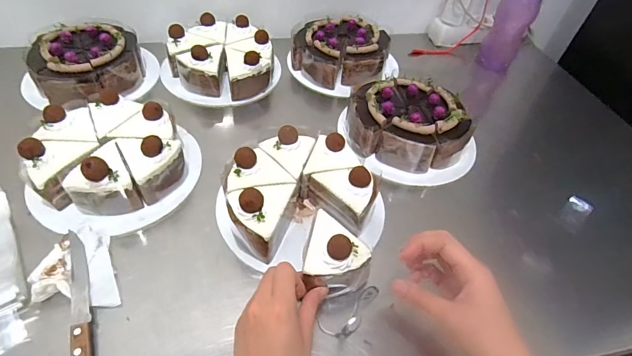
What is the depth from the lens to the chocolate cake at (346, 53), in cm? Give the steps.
Opposite edges: (290, 53), (388, 53)
Physical size across the line of sight ≈ 18.5 cm
Apparent size = 388 − 290 = 98 px
Focal length ≈ 370 px
Depth = focal length × physical size ÷ apparent size = 370 × 18.5 ÷ 98 = 69.8 cm
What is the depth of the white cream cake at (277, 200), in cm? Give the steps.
Opposite edges: (335, 132), (335, 297)
Physical size across the line of sight ≈ 19.4 cm
Apparent size = 297 − 132 = 165 px
Depth = focal length × physical size ÷ apparent size = 370 × 19.4 ÷ 165 = 43.5 cm
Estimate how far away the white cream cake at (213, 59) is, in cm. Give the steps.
Opposite edges: (166, 56), (274, 56)
Physical size across the line of sight ≈ 18.9 cm
Apparent size = 274 − 166 = 108 px
Depth = focal length × physical size ÷ apparent size = 370 × 18.9 ÷ 108 = 64.7 cm
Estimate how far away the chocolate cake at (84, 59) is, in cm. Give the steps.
Opposite edges: (26, 66), (143, 66)
Physical size across the line of sight ≈ 19.0 cm
Apparent size = 143 − 26 = 117 px
Depth = focal length × physical size ÷ apparent size = 370 × 19.0 ÷ 117 = 60.1 cm
